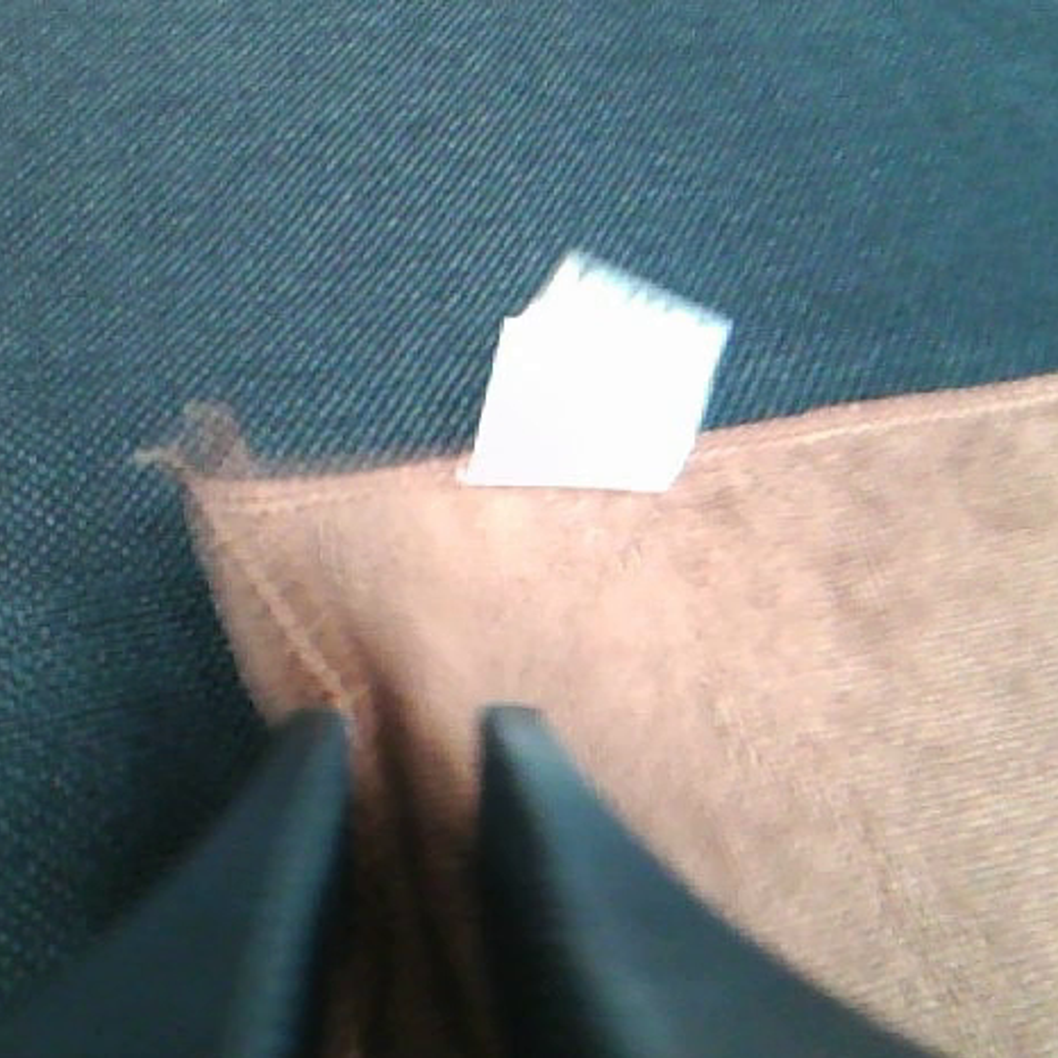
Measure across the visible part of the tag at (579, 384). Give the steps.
Real span ≈ 3.4 cm
Edge pixels: (492, 358), (701, 422)
Span in the image = √((701 - 492)² + (422 - 358)²) = 219 px
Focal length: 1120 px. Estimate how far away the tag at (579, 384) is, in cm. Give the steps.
Depth = focal length · real span / span in the image = 1120 · 3.4 / 219 = 17.4 cm
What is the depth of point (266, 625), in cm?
14.3
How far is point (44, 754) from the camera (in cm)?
14.3
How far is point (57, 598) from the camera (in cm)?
15.4
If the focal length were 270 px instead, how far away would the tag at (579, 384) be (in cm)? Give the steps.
Depth = focal length · real span / span in the image = 270 · 3.4 / 219 = 4.2 cm
